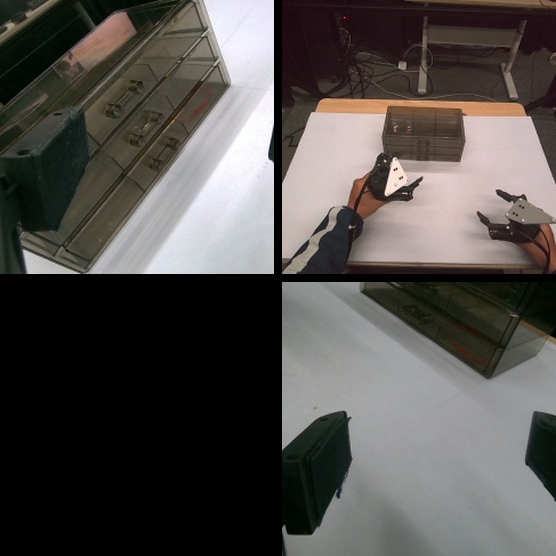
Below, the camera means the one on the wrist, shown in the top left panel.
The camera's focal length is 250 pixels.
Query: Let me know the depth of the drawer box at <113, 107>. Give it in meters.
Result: about 0.181 meters
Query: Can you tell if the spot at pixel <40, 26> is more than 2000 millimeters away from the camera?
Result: no
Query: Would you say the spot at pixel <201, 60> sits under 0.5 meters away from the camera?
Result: yes
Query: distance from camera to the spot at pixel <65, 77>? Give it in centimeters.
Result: about 27.8 centimeters
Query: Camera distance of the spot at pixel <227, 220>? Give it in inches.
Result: about 6.7 inches
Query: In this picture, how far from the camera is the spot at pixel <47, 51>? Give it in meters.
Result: about 1.544 meters
